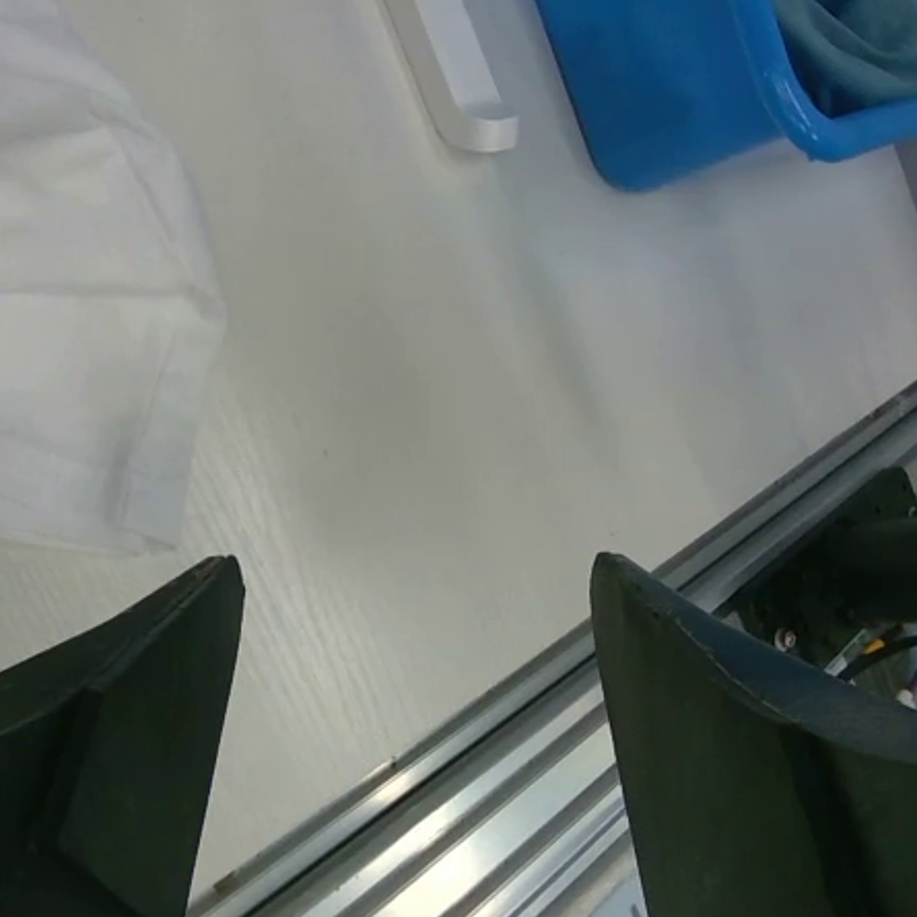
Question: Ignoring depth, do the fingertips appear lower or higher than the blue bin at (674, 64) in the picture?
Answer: Lower.

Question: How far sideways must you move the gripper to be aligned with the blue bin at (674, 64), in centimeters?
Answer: Right by 11.8 centimetres.

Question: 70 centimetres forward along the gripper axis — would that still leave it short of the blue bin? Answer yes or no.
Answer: No.

